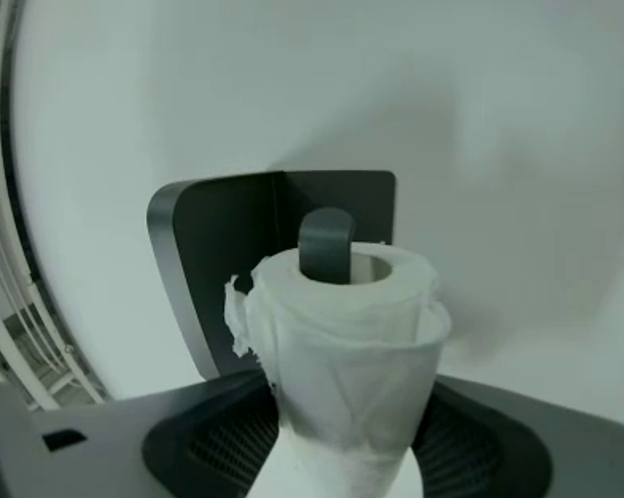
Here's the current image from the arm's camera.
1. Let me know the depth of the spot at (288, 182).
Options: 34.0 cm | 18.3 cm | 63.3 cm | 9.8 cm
18.3 cm
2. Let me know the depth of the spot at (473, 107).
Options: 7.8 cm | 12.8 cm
12.8 cm
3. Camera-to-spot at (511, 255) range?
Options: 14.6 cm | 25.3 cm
14.6 cm
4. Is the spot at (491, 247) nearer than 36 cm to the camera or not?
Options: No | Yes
Yes
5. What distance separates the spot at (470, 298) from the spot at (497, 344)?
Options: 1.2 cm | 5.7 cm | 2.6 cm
5.7 cm
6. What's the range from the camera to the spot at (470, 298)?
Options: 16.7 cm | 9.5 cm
16.7 cm
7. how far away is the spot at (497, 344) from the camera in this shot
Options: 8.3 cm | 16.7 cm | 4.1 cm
16.7 cm
